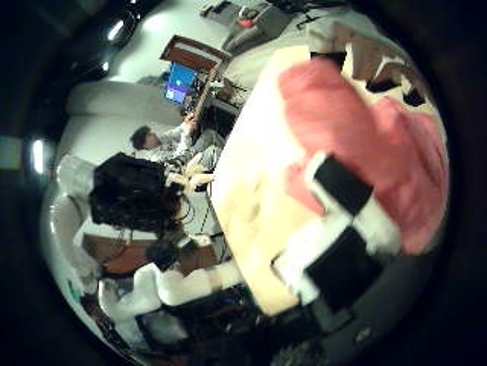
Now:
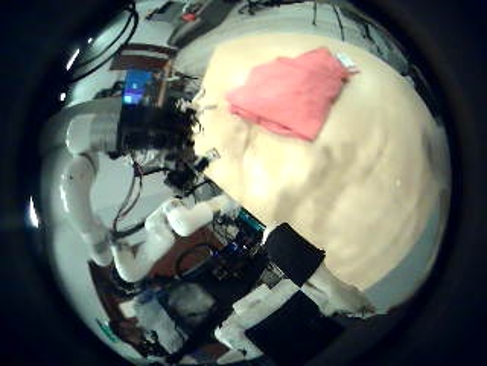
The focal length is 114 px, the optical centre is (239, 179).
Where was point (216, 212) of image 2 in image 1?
[217, 288]
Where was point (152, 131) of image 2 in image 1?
moved
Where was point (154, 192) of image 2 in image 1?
hidden
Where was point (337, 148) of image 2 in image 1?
out of view
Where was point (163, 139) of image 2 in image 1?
moved
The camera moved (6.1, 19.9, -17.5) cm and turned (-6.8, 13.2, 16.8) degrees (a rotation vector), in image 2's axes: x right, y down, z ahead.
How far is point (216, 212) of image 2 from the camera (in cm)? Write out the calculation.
Same point in image 1: (217, 288)
Lens distortion: too large to triangulate
Estimated depth ≈ 47.9 cm
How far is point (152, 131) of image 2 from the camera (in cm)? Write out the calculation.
Same point in image 1: it moved, so can't triangulate
Estimated depth ≈ 15.3 cm
